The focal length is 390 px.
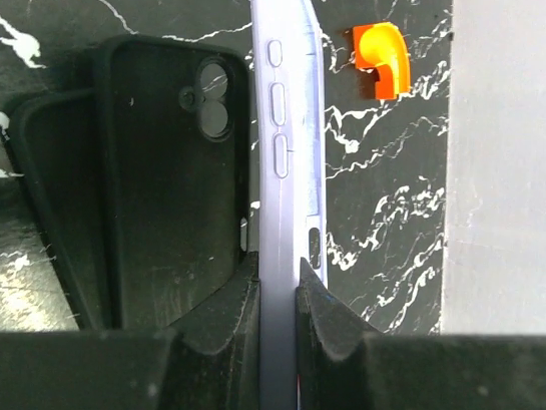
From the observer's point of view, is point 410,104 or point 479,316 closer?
point 410,104

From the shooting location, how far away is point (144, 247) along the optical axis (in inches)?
7.22

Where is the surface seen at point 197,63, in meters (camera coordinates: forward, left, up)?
(0.188, 0.036, 0.067)

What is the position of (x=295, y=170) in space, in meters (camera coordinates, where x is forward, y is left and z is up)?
(0.110, -0.006, 0.009)

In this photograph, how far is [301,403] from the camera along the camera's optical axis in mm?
88

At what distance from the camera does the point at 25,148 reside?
0.151 meters

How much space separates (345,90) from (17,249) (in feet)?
0.836

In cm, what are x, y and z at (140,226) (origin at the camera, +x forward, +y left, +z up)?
(18.0, 6.0, -1.0)

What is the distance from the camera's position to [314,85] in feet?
0.582

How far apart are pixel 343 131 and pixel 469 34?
0.270 metres

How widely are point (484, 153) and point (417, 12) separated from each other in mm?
212

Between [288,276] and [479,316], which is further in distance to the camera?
[479,316]

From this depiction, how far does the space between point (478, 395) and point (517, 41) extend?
0.528 metres

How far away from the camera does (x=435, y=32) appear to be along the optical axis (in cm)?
44.1

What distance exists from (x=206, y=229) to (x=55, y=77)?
9.6 centimetres

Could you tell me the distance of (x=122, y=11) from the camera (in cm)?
17.9

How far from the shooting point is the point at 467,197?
0.541m

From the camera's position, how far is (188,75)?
18.6cm

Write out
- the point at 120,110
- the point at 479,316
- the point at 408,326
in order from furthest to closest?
the point at 479,316 → the point at 408,326 → the point at 120,110

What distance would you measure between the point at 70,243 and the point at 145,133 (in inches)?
2.25

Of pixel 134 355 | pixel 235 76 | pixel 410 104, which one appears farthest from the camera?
pixel 410 104

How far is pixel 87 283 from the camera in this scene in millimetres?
176

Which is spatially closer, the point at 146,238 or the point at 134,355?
the point at 134,355
